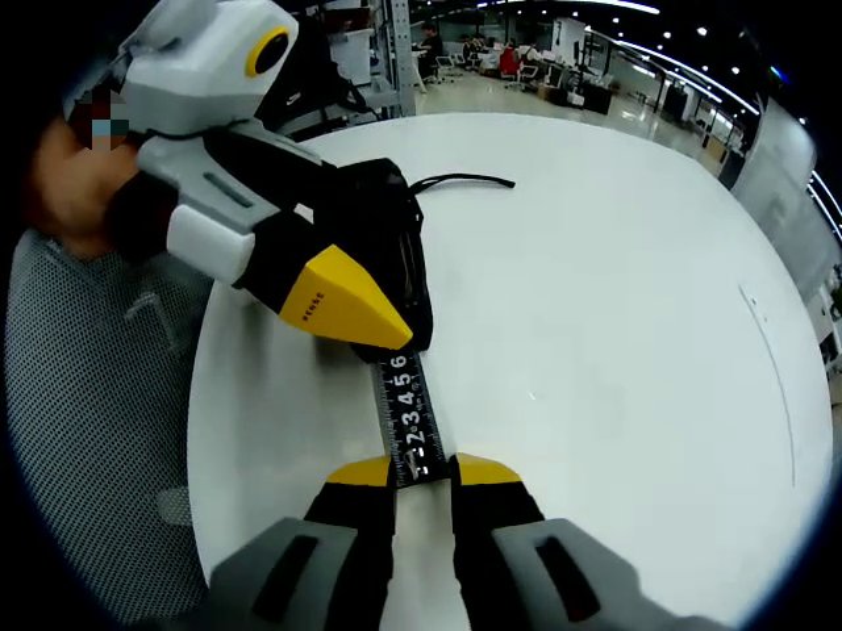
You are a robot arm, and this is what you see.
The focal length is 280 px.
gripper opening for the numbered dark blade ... 2.4 centimeters
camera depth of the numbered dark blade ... 11.8 centimeters
